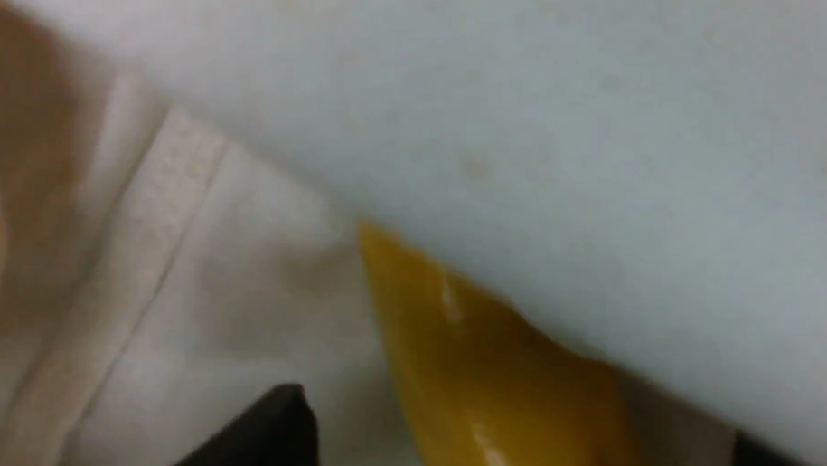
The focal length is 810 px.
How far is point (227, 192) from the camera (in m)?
0.153
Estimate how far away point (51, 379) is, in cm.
14.2
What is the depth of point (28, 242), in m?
0.143
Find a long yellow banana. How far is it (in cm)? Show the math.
Location: (515, 410)
Edge pixels: (412, 430), (596, 362)
Apparent size = √((596 - 412)² + (430 - 362)²) = 196 px
Actual size ≈ 3.2 cm
Depth = focal length · actual size / apparent size = 810 · 3.2 / 196 = 13.2 cm
